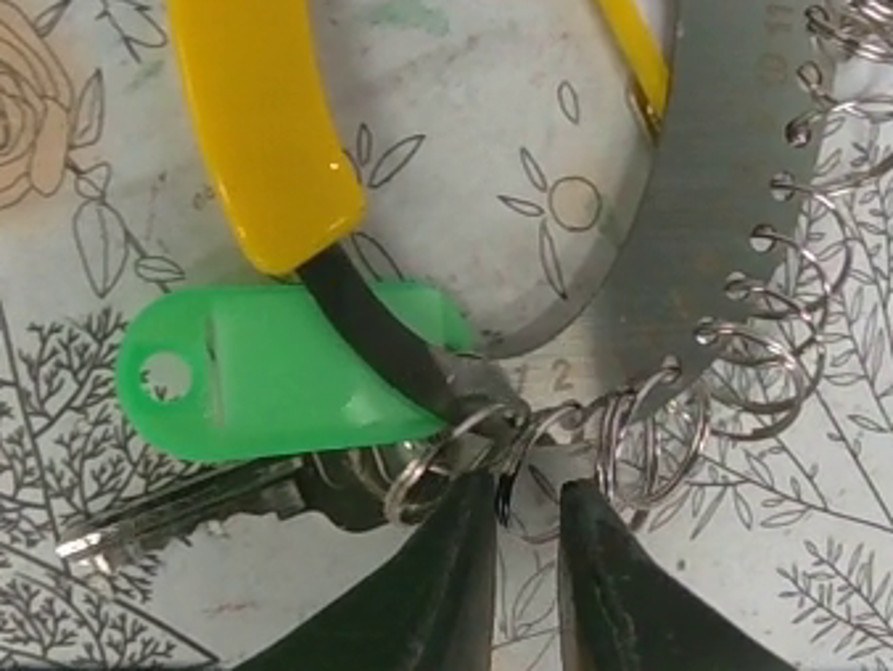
What horizontal direction in the frame should the green key at [231, 371] be shifted so that it lines up with the gripper? Return JSON.
=> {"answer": "right"}
Using the yellow key at [289, 186] as the origin, is the green key at [231, 371] up or down along the image's vertical axis? Return JSON.
=> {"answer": "down"}
Please indicate whether the gripper jaws are to the right or left of the yellow key at [289, 186] in the image. Return JSON.
=> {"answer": "right"}
